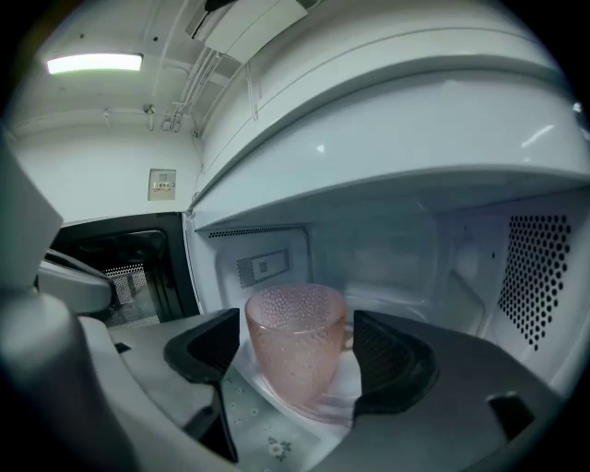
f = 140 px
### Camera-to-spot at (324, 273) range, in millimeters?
347

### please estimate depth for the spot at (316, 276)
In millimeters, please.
356

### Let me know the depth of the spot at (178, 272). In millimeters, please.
146

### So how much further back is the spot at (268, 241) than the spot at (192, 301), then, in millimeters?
128

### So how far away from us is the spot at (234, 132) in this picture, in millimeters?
1288

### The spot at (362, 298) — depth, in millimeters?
274

